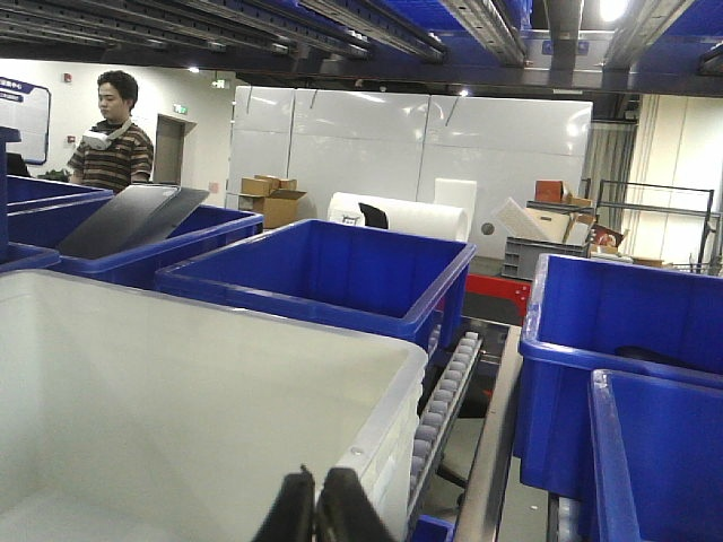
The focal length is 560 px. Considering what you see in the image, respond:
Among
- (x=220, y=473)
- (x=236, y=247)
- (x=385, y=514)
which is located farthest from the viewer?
(x=236, y=247)

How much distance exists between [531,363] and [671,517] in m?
0.196

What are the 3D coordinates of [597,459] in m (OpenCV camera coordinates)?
(0.167, 0.146, 0.399)

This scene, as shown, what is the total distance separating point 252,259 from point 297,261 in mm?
174

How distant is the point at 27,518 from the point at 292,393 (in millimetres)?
264

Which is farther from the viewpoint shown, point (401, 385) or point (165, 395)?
point (165, 395)

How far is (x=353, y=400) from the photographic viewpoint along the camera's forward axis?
0.436 metres

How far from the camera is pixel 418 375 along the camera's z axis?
38.0 cm

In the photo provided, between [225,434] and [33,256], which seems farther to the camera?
[33,256]

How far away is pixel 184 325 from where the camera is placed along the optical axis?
18.52 inches

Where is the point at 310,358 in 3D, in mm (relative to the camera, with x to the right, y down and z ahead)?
(-39, 84, 443)

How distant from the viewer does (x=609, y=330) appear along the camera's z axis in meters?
0.948

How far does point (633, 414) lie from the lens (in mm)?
535

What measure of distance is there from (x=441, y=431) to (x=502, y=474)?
91 millimetres

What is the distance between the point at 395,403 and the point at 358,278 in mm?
703

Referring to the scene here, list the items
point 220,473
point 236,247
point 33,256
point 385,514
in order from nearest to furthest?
point 385,514 → point 220,473 → point 33,256 → point 236,247

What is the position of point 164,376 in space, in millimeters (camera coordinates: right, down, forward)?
(-167, 106, 482)

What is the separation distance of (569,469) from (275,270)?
0.580m

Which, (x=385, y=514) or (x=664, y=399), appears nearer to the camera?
(x=385, y=514)

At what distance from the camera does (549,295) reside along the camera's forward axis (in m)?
0.960

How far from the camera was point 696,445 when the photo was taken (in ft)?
1.733

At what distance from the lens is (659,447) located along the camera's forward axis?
1.777ft

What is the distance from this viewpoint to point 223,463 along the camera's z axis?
0.476 meters
